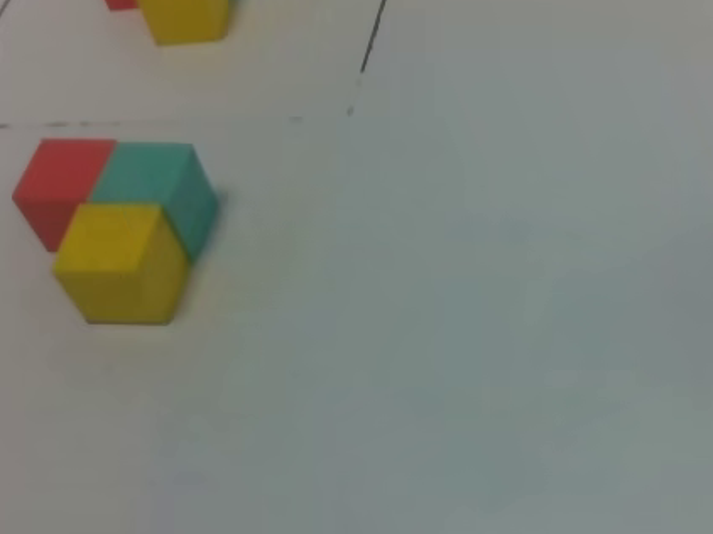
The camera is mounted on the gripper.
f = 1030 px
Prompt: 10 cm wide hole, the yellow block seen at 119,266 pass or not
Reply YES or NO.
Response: YES

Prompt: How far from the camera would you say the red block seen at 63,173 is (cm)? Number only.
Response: 44.9

